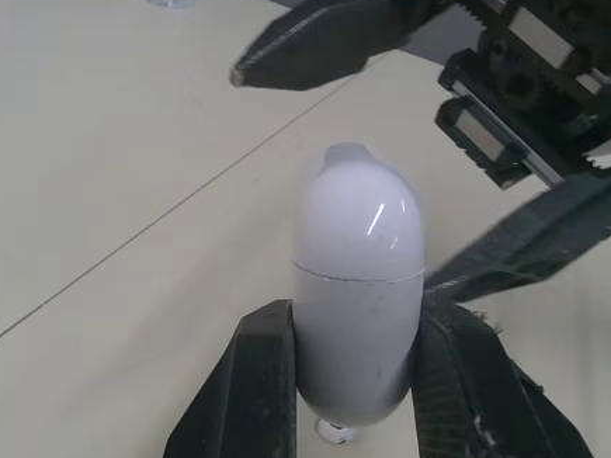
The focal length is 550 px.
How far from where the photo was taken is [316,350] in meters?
0.082

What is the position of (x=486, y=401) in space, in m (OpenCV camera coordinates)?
(0.022, 0.021, 0.064)

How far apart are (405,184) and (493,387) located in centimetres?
3.3

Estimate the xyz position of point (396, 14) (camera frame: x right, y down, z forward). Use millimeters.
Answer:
(25, -60, 158)

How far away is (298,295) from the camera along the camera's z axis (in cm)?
8.3

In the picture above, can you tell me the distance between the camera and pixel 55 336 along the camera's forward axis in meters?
0.254

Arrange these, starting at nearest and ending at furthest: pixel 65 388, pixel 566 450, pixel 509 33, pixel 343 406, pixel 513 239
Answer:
pixel 566 450, pixel 343 406, pixel 513 239, pixel 509 33, pixel 65 388

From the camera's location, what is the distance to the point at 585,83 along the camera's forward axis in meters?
0.135

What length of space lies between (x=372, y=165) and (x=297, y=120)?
423 millimetres

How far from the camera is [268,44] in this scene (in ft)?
0.439

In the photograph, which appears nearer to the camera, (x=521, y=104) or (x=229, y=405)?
(x=229, y=405)

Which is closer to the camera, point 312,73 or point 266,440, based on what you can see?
point 266,440

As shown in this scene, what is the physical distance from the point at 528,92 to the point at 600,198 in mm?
42

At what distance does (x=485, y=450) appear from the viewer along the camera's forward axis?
60 mm

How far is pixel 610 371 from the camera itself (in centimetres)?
31.4

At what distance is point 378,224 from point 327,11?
82mm

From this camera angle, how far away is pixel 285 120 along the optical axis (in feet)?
1.622

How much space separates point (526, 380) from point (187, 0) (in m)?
0.700

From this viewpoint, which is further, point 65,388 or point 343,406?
point 65,388

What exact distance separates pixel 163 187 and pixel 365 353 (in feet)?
1.020

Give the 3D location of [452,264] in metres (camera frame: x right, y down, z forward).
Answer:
(0.029, 0.007, 0.109)

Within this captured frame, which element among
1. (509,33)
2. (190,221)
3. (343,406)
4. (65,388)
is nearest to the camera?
(343,406)

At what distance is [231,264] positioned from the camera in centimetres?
32.2
